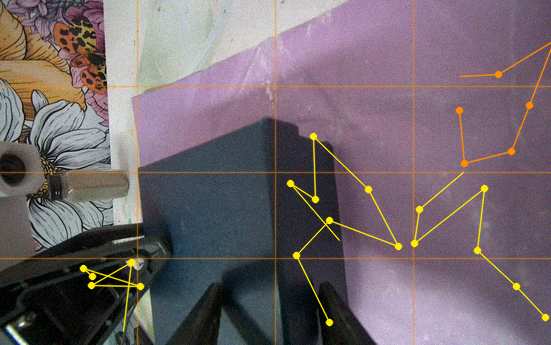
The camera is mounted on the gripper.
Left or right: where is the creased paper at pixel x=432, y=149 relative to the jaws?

Right.

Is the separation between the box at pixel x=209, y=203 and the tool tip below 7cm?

Yes.

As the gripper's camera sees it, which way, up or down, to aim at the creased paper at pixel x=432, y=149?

Up.

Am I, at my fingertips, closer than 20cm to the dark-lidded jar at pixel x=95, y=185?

No.

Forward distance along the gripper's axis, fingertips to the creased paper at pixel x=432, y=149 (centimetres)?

About 3.3cm.

